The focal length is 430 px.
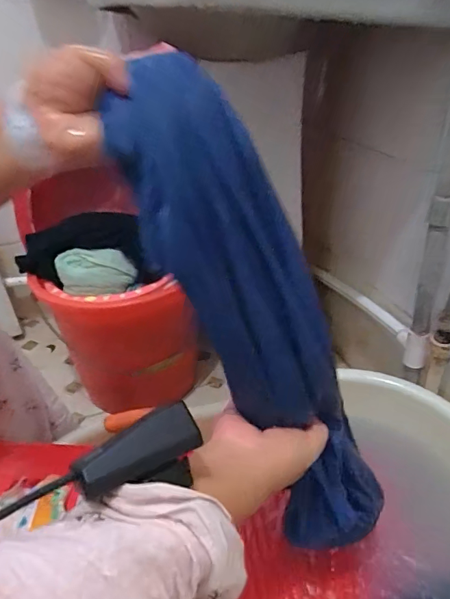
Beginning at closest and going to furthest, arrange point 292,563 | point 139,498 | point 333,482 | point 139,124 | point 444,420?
point 139,498
point 139,124
point 333,482
point 292,563
point 444,420

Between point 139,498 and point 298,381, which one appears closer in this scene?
point 139,498

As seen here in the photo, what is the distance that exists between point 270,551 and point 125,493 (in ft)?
1.134

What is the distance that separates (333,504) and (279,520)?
0.141 m

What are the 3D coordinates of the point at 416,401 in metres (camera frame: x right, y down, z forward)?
(0.289, 0.155, 0.624)

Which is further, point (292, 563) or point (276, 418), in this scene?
point (292, 563)

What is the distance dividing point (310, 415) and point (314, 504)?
11.6cm

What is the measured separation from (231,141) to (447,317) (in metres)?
0.473

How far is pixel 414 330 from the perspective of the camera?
66.6 centimetres

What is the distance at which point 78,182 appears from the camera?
3.296ft

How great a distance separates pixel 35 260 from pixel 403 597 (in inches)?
28.97

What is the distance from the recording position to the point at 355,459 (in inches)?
15.90

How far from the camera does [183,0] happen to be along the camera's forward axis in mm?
450

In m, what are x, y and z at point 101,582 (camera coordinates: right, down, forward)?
(-0.053, 0.122, 0.186)

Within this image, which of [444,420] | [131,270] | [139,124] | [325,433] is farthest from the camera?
[131,270]

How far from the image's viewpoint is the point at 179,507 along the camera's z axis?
8.82 inches

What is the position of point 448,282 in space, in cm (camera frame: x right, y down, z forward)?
(32.0, -2.4, 59.3)

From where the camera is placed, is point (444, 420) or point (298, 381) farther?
point (444, 420)

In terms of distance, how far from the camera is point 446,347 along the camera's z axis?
0.606 metres

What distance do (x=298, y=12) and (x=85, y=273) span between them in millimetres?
483

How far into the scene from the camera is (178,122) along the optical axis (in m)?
0.288

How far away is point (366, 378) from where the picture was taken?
2.221 ft

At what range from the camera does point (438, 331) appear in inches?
24.13
